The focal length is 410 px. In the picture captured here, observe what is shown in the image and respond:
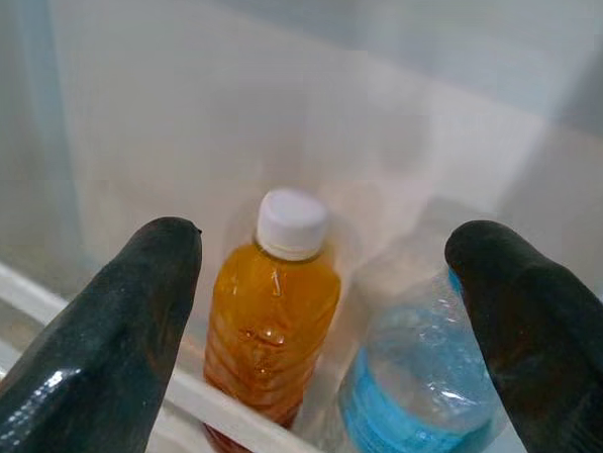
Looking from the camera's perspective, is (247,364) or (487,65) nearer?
(487,65)

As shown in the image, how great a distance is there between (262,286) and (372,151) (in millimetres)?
71

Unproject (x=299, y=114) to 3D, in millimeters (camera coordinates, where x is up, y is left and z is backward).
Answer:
(48, 1, -176)

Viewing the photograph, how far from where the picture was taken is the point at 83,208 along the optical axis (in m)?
0.276

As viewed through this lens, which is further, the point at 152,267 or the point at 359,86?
the point at 359,86

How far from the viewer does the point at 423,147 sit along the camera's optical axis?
0.160 metres

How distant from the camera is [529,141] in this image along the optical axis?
0.460ft

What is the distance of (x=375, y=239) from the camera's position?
0.189 metres

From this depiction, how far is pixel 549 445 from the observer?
2.70 inches

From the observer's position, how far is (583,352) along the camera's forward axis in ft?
0.197

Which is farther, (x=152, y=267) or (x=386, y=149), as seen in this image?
(x=386, y=149)

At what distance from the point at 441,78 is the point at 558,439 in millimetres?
116

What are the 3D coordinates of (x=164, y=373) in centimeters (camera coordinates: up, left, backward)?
(-2.6, 2.4, -7.3)

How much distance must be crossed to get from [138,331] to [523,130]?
0.136 m

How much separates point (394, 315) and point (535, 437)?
0.109 meters

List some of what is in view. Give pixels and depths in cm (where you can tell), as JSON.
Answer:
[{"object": "blue-capped water bottle", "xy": [413, 395]}, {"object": "orange juice bottle", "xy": [272, 320], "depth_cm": 16.4}]

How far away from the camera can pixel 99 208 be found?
0.269 meters

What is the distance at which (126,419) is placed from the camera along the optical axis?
0.062 meters
